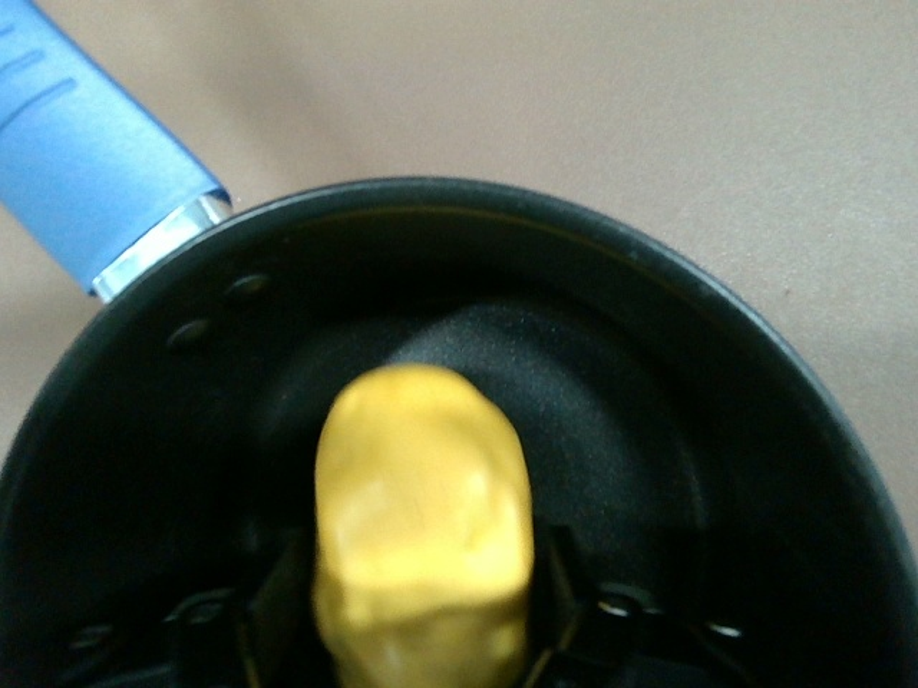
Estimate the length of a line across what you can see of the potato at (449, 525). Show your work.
Physical size ≈ 5.2 cm
Edge pixels: (316, 525), (532, 525)
Size in the image = 532 − 316 = 216 px
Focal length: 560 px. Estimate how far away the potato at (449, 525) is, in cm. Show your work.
Distance from the camera = focal length × physical size / size in the image = 560 × 5.2 / 216 = 13.5 cm
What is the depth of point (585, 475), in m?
0.17
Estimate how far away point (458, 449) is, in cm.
13.2
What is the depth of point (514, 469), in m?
0.14
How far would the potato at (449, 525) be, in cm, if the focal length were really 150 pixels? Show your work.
Distance from the camera = focal length × physical size / size in the image = 150 × 5.2 / 216 = 3.6 cm
